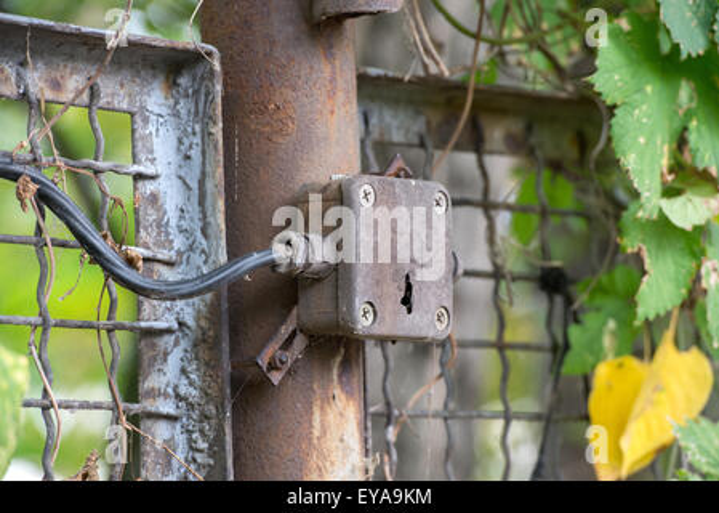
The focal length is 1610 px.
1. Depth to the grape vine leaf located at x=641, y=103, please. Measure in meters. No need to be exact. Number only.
0.87
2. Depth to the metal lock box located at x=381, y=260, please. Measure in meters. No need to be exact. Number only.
0.72
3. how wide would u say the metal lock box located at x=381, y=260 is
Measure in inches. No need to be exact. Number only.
3
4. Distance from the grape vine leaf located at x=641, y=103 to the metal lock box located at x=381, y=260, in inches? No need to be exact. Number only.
9
